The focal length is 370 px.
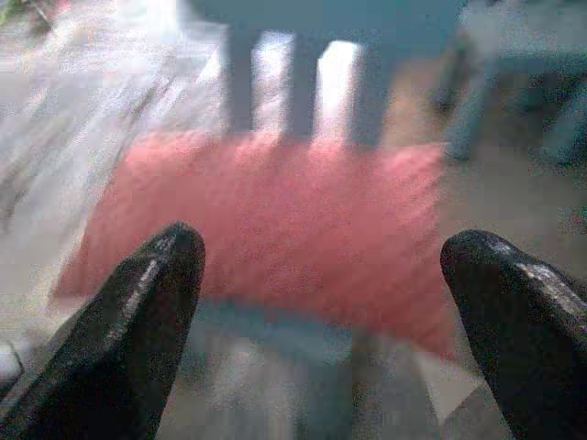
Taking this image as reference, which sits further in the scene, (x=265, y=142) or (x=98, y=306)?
(x=265, y=142)

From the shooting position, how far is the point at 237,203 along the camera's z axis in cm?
39.8

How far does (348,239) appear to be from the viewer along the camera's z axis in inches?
14.46

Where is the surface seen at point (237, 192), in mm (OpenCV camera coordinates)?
(-62, -35, 410)

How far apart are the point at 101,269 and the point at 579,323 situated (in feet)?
1.39

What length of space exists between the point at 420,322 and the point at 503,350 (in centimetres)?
29.4

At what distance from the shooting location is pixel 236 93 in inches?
20.81

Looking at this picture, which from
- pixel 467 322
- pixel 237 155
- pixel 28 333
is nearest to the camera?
pixel 467 322

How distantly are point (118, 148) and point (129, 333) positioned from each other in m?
1.19

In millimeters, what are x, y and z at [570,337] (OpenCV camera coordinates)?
(45, 18, 61)

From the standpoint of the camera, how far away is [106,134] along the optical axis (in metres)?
1.16

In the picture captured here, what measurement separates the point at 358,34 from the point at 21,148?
116.2 centimetres

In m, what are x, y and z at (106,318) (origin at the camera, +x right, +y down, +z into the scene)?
(-0.031, 0.016, 0.061)

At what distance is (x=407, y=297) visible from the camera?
353 millimetres

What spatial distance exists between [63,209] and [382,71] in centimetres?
89.2

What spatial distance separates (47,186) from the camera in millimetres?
1022

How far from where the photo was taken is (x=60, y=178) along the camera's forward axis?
3.416ft

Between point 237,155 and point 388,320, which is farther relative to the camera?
point 237,155

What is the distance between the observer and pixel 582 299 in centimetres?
6.7

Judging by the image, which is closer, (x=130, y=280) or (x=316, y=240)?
(x=130, y=280)

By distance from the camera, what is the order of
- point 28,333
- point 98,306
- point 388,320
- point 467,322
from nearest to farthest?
point 98,306, point 467,322, point 388,320, point 28,333

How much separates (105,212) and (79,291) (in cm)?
9.6

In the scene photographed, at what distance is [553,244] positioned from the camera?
831 millimetres
